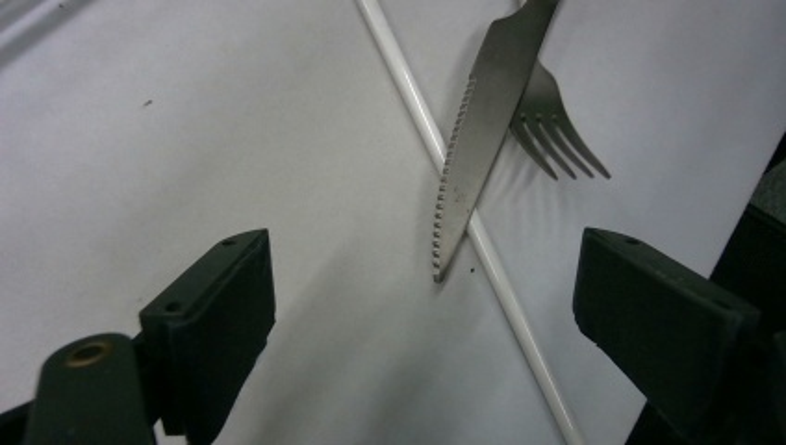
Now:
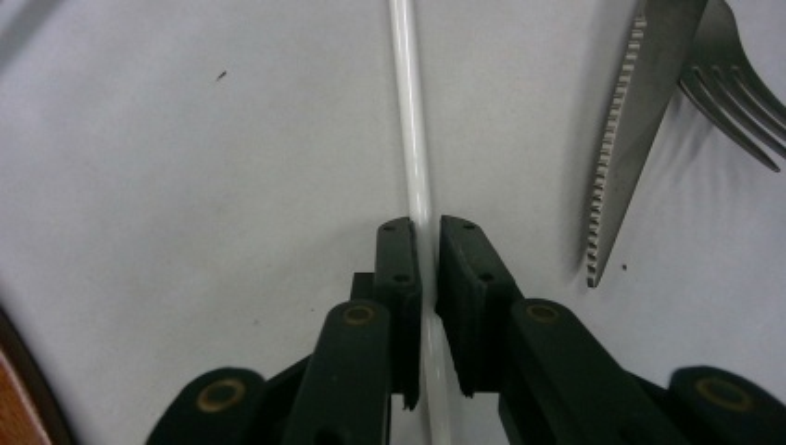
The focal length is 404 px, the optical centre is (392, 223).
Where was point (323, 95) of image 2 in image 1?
[226, 121]
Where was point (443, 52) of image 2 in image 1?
[327, 95]
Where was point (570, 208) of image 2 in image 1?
[423, 219]
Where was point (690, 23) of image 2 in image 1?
[514, 81]
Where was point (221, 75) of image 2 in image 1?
[147, 103]
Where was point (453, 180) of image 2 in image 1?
[325, 191]
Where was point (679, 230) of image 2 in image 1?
[518, 242]
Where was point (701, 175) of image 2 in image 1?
[536, 198]
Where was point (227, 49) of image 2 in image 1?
[155, 84]
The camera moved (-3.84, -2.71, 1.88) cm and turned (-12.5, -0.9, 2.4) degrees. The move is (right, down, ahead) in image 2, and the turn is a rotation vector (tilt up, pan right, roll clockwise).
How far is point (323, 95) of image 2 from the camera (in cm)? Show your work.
Match in image 1: (226, 121)
Lens distortion: small
With the camera's turn undone = (226, 121) rotated by (12.5, 0.9, -2.4) degrees = (214, 29)
Disparity in x = 214 - 323 = -109 px
Pixels from centre = 214 - 392 = -178 px
Depth = (focal length · move right - pixels from centre · move ahead) / disparity = (404 · (-3.84) - (-178) · 1.88) / (-109) = (-1551.36 - (-334.64)) / (-109) = -1216.72 / (-109) = 11.2 cm
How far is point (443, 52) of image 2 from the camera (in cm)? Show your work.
Match in image 1: (327, 95)
Lens distortion: small
With the camera's turn undone = (327, 95) rotated by (12.5, 0.9, -2.4) degrees = (320, -7)
Disparity in x = 320 - 443 = -123 px
Pixels from centre = 320 - 392 = -72 px
Depth = (focal length · move right - pixels from centre · move ahead) / disparity = (404 · (-3.84) - (-72) · 1.88) / (-123) = (-1551.36 - (-135.36)) / (-123) = -1416 / (-123) = 11.5 cm
